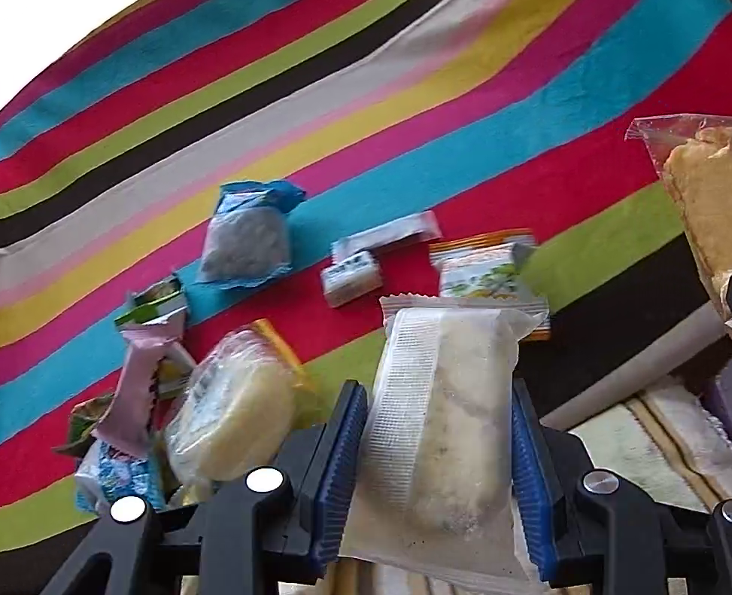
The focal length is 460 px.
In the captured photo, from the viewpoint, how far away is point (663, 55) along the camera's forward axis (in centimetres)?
26.6

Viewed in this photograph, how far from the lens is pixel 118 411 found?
0.784 ft

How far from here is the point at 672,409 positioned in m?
0.184

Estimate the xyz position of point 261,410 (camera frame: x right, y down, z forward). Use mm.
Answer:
(-50, 53, 210)

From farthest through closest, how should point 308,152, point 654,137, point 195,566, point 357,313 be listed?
point 308,152
point 357,313
point 654,137
point 195,566

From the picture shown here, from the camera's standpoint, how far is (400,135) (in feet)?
1.172

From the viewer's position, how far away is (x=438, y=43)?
1.282 feet

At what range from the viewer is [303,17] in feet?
1.589

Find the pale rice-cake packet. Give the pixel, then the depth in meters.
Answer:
(443,426), 0.109 meters

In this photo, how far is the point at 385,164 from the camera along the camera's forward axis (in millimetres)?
342

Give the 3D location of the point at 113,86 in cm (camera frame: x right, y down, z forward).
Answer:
(-34.4, -26.6, 50.0)

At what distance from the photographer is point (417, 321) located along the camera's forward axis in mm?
131

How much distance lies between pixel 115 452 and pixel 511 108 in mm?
370

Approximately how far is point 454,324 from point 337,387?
0.454 ft

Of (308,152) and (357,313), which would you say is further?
(308,152)

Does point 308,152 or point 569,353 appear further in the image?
point 308,152

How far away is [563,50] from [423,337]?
1.054 ft

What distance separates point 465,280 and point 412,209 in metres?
0.097
